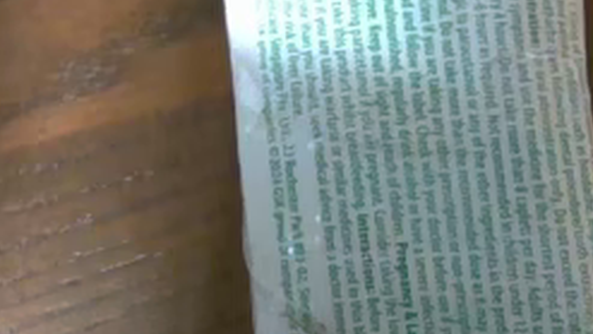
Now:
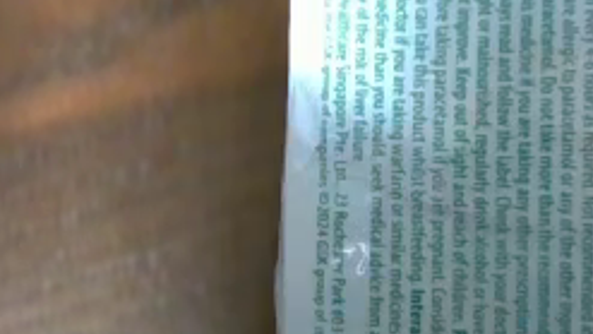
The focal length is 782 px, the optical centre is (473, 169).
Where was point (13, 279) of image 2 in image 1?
[35, 276]
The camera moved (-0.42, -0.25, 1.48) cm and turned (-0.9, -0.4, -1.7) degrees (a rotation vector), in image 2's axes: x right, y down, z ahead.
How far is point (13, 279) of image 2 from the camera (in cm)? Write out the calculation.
Same point in image 1: (35, 276)
Lens distortion: small
Without the rotation = (35, 276) rotated by (0.9, 0.4, 1.7) degrees = (40, 250)
Disparity in y = 250 - 279 = -29 px
Pixels from centre = 250 - 169 = 81 px
Depth = (focal length · move down - pixels from centre · move ahead) / disparity = (782 · (-0.25) - 81 · 1.48) / (-29) = (-195.5 - 119.88) / (-29) = -315.38 / (-29) = 10.9 cm
